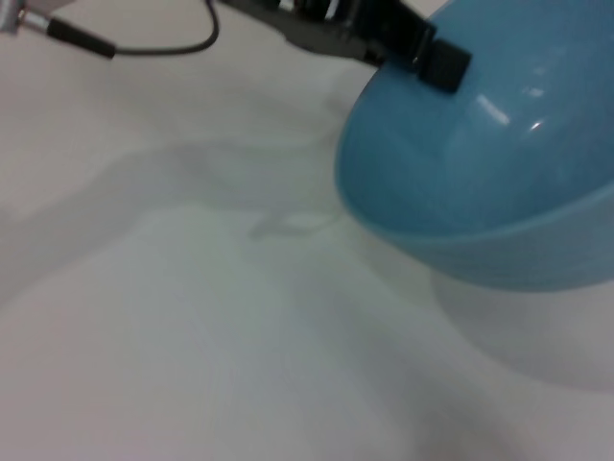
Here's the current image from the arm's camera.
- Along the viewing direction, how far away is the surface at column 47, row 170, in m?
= 0.419
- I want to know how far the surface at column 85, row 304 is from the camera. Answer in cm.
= 33.0
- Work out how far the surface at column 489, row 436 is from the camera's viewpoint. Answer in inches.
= 9.7
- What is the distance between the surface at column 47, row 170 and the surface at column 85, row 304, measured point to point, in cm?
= 13.8
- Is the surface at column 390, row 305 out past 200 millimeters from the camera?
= yes
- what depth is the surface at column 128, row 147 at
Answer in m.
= 0.422
